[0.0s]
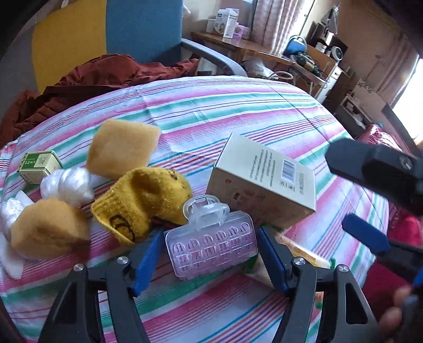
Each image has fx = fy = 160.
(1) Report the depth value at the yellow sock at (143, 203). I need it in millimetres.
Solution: 111 millimeters
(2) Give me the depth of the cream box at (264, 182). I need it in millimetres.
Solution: 125 millimeters
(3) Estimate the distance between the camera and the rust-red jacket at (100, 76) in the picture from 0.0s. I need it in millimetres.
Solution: 259 millimeters
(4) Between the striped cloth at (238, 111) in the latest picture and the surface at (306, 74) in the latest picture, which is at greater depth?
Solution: the surface at (306, 74) in the latest picture
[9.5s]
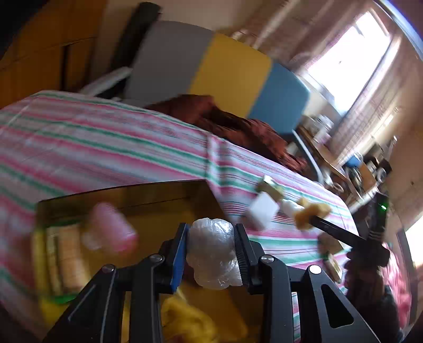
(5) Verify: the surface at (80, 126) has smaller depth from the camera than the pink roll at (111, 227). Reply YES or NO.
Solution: NO
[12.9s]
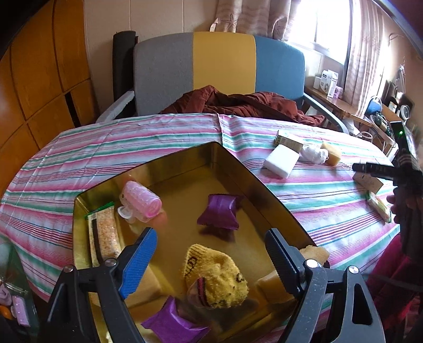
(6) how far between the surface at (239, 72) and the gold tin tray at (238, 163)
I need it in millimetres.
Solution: 844 millimeters
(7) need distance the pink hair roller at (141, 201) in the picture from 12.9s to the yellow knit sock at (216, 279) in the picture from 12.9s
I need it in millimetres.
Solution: 155 millimeters
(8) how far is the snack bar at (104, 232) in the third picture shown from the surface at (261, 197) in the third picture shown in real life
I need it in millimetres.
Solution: 242 millimeters
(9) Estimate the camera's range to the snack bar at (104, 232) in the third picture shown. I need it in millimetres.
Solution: 198 millimeters
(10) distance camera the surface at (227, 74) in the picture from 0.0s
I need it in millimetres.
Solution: 460 millimeters
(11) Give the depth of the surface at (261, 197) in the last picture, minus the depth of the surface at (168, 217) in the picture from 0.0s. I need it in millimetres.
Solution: 119 millimeters
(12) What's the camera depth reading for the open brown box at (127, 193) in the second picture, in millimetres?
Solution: 206 millimeters
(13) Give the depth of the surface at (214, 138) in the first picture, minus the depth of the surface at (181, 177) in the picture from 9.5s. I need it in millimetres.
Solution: -105 millimeters
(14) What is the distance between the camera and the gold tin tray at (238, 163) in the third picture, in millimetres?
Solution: 253 millimeters
